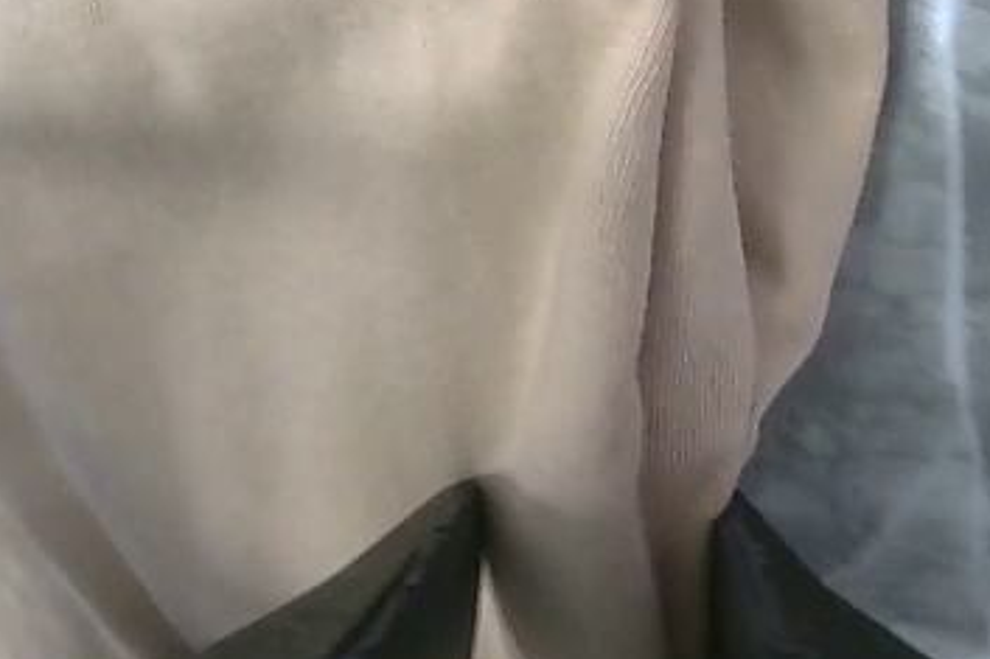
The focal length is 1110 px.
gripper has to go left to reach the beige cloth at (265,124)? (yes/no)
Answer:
Yes
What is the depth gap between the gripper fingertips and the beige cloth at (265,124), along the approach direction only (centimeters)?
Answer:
~2.7 centimeters
